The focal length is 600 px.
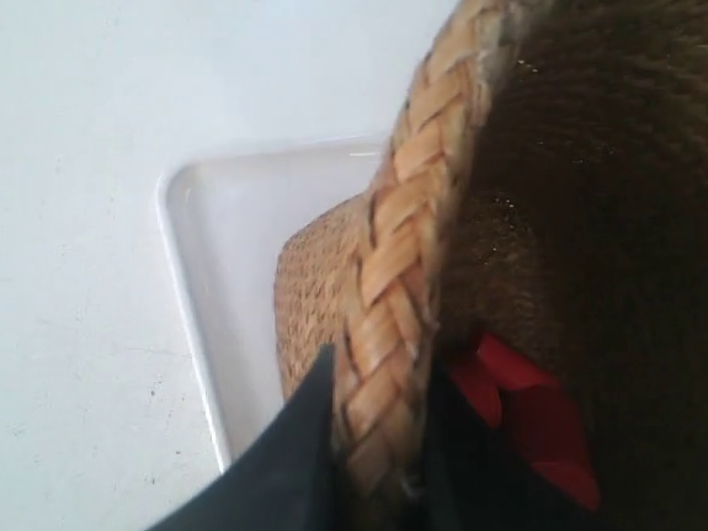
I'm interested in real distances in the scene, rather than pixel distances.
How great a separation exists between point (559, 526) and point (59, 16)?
385 mm

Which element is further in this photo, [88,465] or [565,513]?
[88,465]

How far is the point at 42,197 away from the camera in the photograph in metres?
0.320

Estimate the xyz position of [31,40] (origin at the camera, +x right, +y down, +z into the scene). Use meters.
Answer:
(-0.181, -0.126, 0.340)

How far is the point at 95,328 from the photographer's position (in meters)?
0.313

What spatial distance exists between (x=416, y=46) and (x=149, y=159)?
0.227 m

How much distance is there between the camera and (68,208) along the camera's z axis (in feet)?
1.060

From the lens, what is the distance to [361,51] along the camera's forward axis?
1.417 feet

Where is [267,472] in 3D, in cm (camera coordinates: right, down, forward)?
(-1.0, 2.5, 7.6)

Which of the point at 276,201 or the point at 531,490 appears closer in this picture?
the point at 531,490

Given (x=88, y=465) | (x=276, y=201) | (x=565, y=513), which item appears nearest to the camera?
(x=565, y=513)

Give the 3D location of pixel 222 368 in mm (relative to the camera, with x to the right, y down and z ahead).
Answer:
(-70, 55, 331)

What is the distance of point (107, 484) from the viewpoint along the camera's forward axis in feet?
0.975

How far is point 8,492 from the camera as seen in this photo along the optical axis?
281 millimetres

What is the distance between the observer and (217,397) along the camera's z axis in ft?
1.065

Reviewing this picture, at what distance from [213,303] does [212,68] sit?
15.2 centimetres

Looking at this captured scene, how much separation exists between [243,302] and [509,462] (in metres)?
0.281

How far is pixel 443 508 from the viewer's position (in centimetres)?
6.8

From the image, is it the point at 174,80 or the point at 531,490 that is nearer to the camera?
the point at 531,490

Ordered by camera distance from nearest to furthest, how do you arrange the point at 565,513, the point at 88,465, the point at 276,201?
1. the point at 565,513
2. the point at 88,465
3. the point at 276,201

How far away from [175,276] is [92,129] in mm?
95

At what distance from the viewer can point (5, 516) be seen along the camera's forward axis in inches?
10.94

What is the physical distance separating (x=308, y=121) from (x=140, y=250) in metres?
0.138
